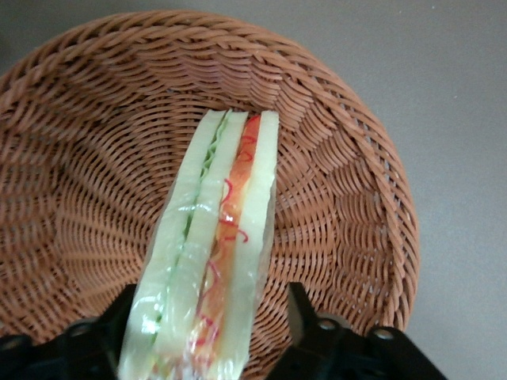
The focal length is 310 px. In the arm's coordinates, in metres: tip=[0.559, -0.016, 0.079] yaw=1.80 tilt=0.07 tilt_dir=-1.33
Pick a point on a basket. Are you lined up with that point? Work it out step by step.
Basket: pixel (103, 107)
Where the gripper would land: (232, 292)
Error right in the image ≈ -0.093 m
Error up in the image ≈ 0.104 m
Image right, in the arm's axes = (cos(yaw), sin(yaw)) = (cos(1.80), sin(1.80)) = (-0.227, 0.974)
Image up, in the arm's axes = (-sin(yaw), cos(yaw)) = (-0.974, -0.227)
Move = error right × image right + error up × image up = -0.093 × (-0.227, 0.974) + 0.104 × (-0.974, -0.227) = (-0.080, -0.114) m
Goal = tip + move = (0.559, -0.016) + (-0.080, -0.114) = (0.479, -0.130) m
Length of the move = √((-0.080)² + (-0.114)²) = 0.139 m
Lined up (within 0.02 m)? 0.139 ≥ 0.02, so no
